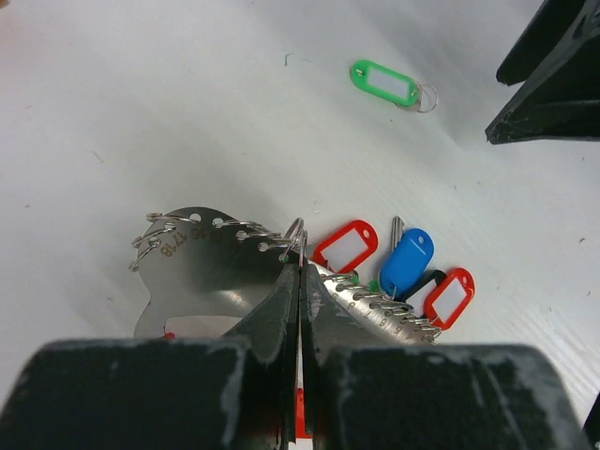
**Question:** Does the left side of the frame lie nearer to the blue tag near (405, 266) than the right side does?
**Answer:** no

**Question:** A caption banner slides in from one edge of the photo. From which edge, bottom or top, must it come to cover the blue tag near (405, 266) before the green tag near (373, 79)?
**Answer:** bottom

